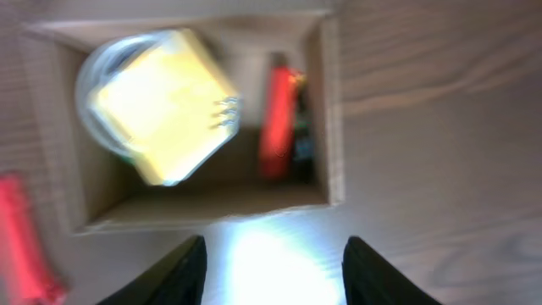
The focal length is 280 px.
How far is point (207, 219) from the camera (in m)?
0.197
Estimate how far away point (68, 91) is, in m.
0.192
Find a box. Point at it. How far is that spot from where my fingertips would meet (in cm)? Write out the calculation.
Where the fingertips would meet: at (269, 250), depth ≈ 9.5 cm
Box: at (249, 30), depth ≈ 21.6 cm
Ahead = object depth − fingertip depth = 21.6 − 9.5 = 12.1 cm
Right of the fingertips ≈ -1.7 cm
Down from the fingertips ≈ -13.0 cm
Total distance = √(ahead² + right² + down²) = √(12.1² + (-1.7)² + (-13.0)²) = 17.8 cm
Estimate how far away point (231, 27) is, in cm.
20.8
